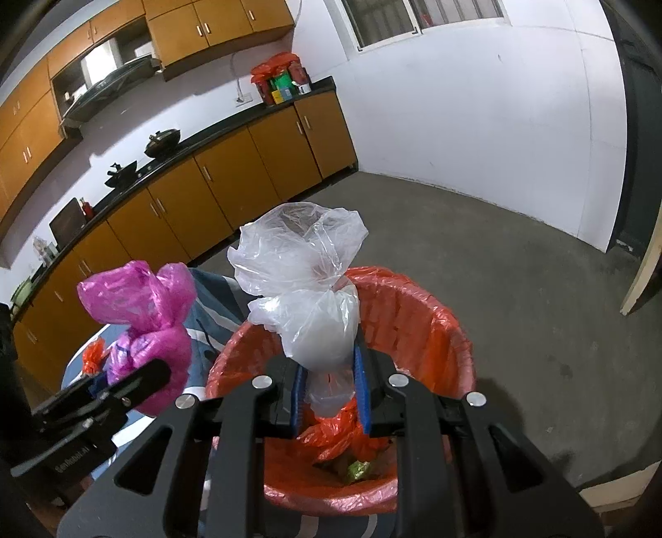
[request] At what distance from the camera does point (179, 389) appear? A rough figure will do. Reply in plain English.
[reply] Around 137 millimetres.
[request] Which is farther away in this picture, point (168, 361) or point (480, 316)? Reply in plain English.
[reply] Point (480, 316) is deeper.
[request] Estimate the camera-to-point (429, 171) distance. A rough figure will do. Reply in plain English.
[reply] Estimated at 1437 millimetres.
